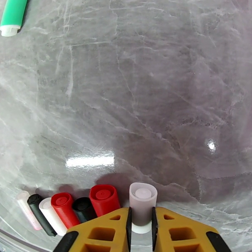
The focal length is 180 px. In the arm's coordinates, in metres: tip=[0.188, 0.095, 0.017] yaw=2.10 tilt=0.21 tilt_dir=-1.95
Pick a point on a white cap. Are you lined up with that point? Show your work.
White cap: at (142, 197)
Going straight down, the gripper lands at: (145, 214)
Error right in the picture ≈ -0.002 m
Error up in the picture ≈ 0.013 m
Picture right, in the arm's axes = (cos(yaw), sin(yaw)) = (cos(2.10), sin(2.10)) = (-0.505, 0.863)
Picture up, in the arm's axes = (-sin(yaw), cos(yaw)) = (-0.863, -0.505)
Move = error right × picture right + error up × picture up = -0.002 × (-0.505, 0.863) + 0.013 × (-0.863, -0.505) = (-0.010, -0.008) m
Target = tip + move = (0.188, 0.095) + (-0.010, -0.008) = (0.178, 0.087) m
Distance to move = √((-0.010)² + (-0.008)²) = 0.013 m
Lined up (within 0.02 m)? 0.013 < 0.02, so yes
